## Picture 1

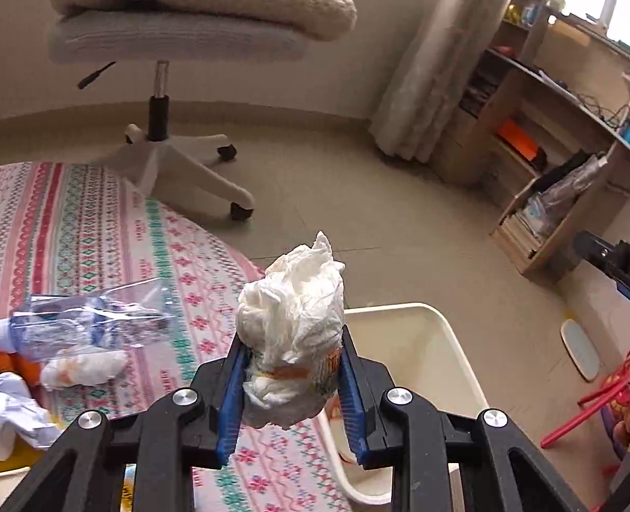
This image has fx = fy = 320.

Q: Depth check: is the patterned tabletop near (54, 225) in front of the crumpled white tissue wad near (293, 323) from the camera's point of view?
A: Nope.
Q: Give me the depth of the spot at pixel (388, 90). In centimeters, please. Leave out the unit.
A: 126.8
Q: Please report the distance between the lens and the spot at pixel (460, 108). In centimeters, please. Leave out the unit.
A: 130.4
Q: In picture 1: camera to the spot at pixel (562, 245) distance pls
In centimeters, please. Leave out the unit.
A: 119.7
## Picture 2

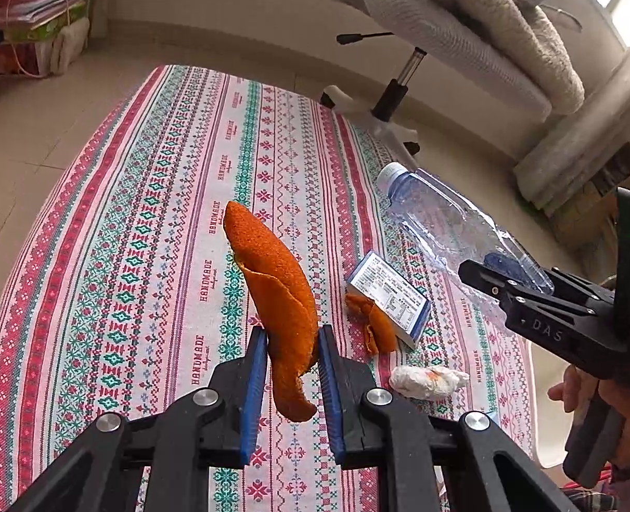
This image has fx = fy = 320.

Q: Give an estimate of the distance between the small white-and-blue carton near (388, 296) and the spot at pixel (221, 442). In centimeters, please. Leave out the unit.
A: 27.6
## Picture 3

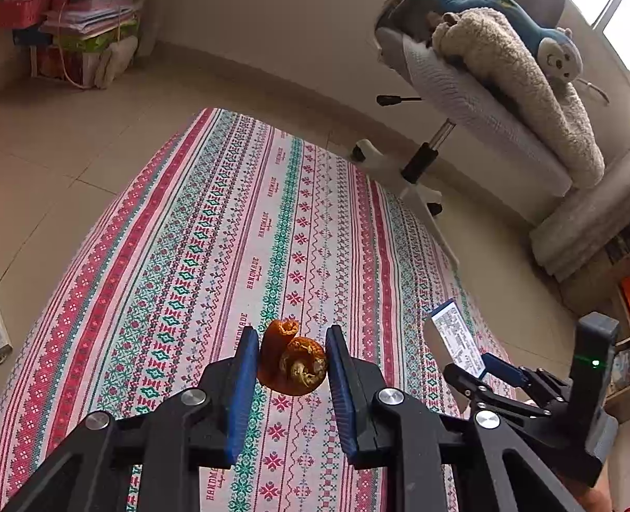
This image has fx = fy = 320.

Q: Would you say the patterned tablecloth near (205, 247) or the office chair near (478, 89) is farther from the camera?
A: office chair
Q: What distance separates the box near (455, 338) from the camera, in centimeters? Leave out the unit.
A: 28.1
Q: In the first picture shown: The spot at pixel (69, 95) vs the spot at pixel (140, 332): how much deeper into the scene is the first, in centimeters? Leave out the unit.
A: 59.6
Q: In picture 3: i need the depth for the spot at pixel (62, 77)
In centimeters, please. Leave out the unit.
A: 72.4
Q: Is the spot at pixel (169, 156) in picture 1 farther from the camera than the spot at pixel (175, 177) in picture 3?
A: Yep.
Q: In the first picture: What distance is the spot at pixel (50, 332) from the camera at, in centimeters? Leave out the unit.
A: 21.8
